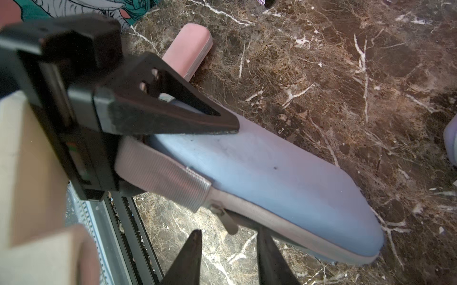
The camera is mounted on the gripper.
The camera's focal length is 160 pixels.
How far must the end effector travel sideways and vertically to aim directly at the grey strap at [143, 166]? Tell me briefly.
About 1.8 inches to the left and 1.5 inches up.
Range to the grey strap at [143, 166]? Tell me briefly.
3.5 inches, roughly.
